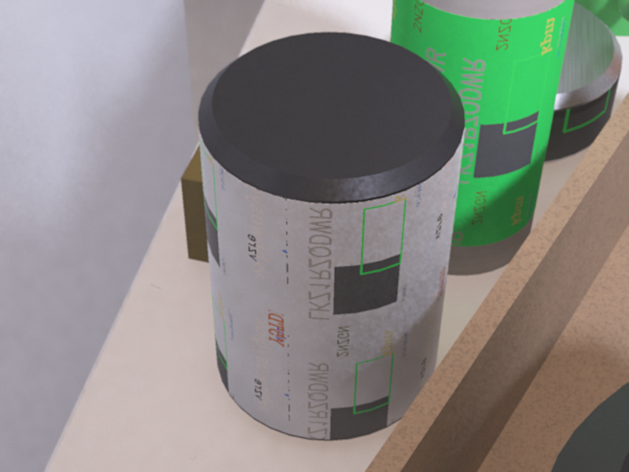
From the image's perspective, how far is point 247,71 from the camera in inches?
13.07

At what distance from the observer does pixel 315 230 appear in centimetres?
30.7

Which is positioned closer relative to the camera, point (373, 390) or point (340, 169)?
point (340, 169)

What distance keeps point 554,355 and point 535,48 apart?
10.5 cm

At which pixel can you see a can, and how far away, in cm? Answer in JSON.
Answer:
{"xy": [329, 228], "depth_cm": 30.6}

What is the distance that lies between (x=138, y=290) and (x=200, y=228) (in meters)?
0.032

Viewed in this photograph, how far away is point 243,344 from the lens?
354 millimetres

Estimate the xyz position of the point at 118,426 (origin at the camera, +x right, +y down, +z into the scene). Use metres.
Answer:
(-0.063, 0.061, 0.378)

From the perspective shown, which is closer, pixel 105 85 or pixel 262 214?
pixel 262 214

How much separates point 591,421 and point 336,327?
0.255 ft

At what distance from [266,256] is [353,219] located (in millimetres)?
29

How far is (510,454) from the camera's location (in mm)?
368

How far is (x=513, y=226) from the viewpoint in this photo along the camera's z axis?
0.419 m

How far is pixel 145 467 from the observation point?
36.7 cm

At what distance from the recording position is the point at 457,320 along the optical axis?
0.412m

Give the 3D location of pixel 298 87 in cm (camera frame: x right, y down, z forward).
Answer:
(-0.4, -4.1, 32.7)

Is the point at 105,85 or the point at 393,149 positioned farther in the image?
the point at 105,85

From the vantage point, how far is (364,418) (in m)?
0.365
